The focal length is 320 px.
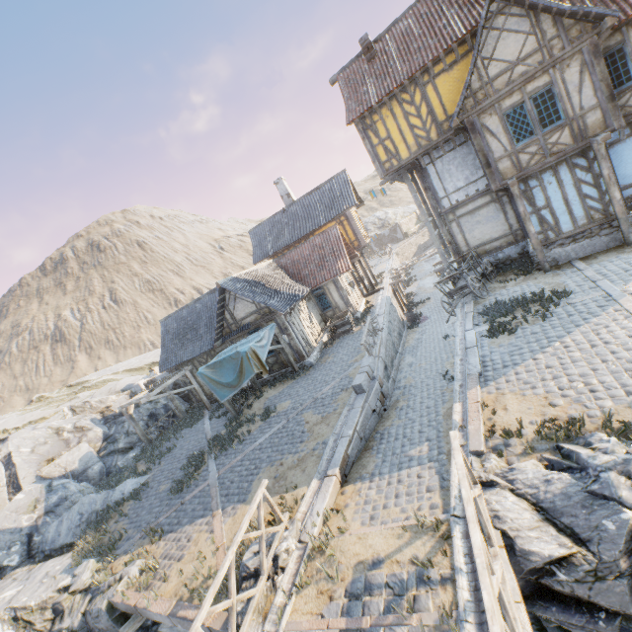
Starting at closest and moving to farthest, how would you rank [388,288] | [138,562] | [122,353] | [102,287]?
[138,562] < [388,288] < [122,353] < [102,287]

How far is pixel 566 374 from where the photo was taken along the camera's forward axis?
291 inches

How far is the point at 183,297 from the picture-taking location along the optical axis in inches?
2886

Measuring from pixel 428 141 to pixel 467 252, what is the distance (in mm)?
5477

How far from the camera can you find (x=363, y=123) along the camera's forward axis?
15.5m

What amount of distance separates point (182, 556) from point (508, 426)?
8877 mm

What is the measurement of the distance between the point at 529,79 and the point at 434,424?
1239cm

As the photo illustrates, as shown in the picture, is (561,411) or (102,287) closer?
(561,411)

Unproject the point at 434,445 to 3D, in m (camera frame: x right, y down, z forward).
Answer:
(3.02, 3.29, 8.01)

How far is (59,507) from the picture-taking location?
1409cm

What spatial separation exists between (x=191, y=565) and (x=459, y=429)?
7.19 meters

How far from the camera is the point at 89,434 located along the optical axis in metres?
20.4

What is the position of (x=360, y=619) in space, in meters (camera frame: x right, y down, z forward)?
(0.68, 4.63, 4.82)

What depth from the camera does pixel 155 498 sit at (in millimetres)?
12383

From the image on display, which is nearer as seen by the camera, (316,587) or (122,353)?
(316,587)

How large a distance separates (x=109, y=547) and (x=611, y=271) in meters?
19.0

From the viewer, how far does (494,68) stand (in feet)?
37.9

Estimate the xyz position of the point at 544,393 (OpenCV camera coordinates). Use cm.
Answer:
(522, 177, 721)

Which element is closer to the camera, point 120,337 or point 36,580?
point 36,580

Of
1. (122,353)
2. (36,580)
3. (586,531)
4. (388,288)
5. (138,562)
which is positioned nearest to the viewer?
(586,531)

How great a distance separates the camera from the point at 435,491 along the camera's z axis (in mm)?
6445

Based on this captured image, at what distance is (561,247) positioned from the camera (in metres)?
12.9

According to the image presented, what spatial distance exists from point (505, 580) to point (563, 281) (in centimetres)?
1106
